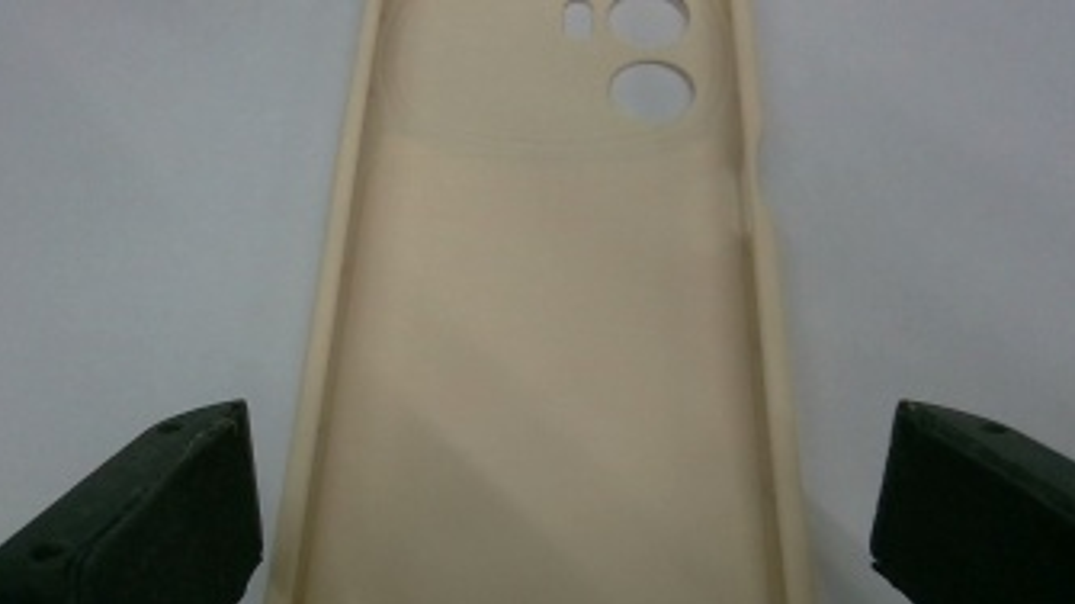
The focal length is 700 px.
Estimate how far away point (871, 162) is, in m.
0.143
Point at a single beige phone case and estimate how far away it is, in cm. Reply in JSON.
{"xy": [547, 448], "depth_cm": 10.7}
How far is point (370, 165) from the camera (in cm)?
14.6
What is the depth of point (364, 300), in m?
0.125
